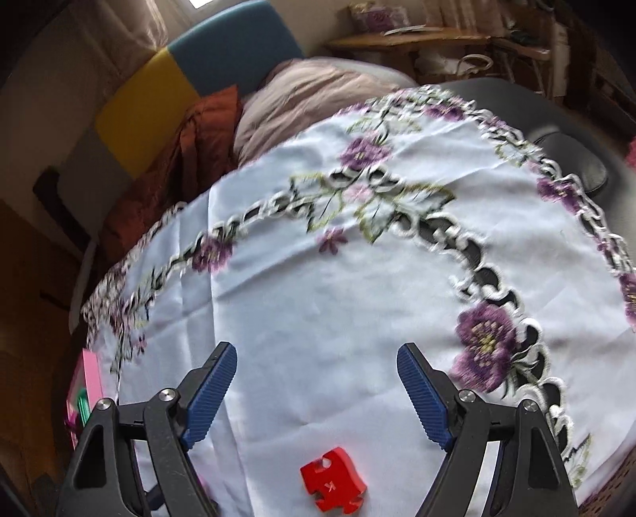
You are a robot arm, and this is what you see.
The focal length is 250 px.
I want to know how far point column 342, row 321 is from the red block at pixel column 333, row 485.

11.8 cm.

What is the true 3D distance from point column 331, row 121 to point column 165, row 332?

36.0 cm.

Quick one: depth of point column 428, row 331?

15.1 cm.

How far away does the red block at pixel column 333, row 485 sit from the point where this was shot?

11.0 cm.

From this vantage point, how far off is point column 165, row 332?

23.9 cm.

